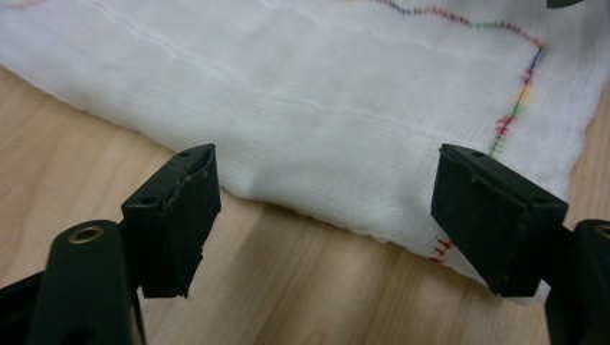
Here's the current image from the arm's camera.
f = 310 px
Depth estimate for pixel (95, 173), please. [mm]
129
How far is pixel (151, 42) to pixel (449, 187)? [mm]
151
Could you check if pixel (65, 102) is closer to the camera than 69 mm?
no
